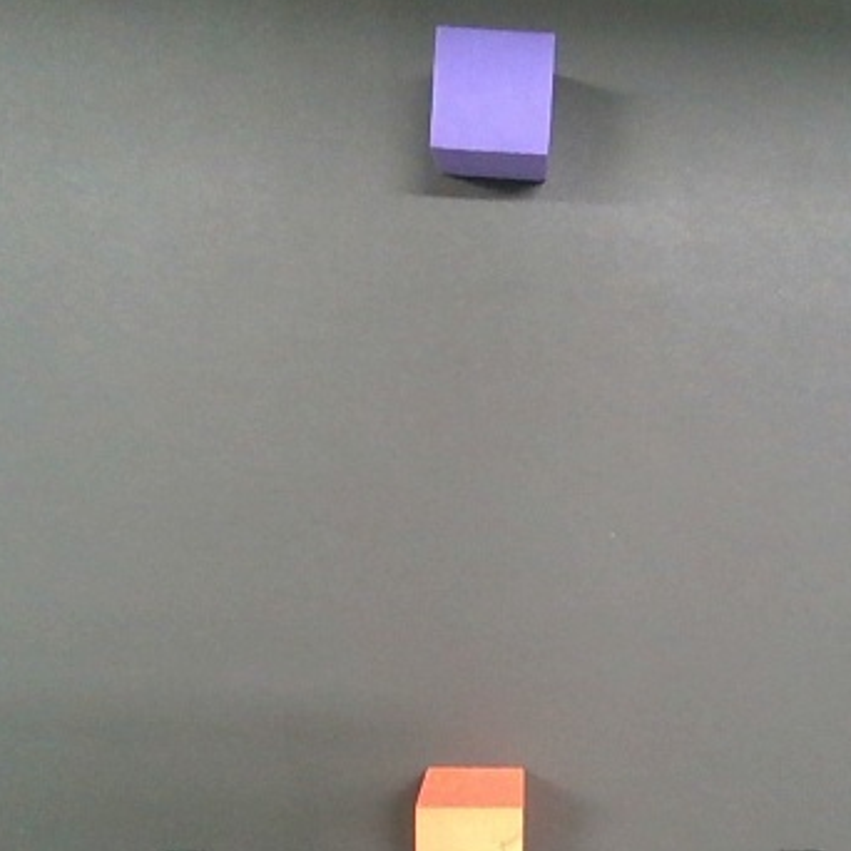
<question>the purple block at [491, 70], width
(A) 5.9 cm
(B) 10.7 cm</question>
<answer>A</answer>
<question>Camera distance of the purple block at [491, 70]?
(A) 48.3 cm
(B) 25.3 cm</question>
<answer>A</answer>
